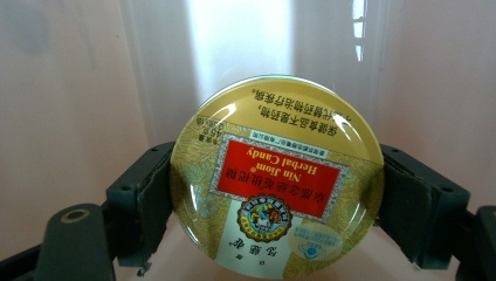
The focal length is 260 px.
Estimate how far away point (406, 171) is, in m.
0.070
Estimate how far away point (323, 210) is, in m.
0.072
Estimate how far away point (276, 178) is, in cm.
7.0
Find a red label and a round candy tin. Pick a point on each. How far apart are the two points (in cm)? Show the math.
Red label: at (261, 171), depth ≈ 7.0 cm
Round candy tin: at (277, 180), depth ≈ 7.0 cm
Difference across the image ≈ 0.5 cm
Depth difference = 7.0 − 7.0 = 0.0 cm
Straight-line distance = √(difference across the image² + depth difference²) = √(0.5² + 0.0²) = 0.5 cm
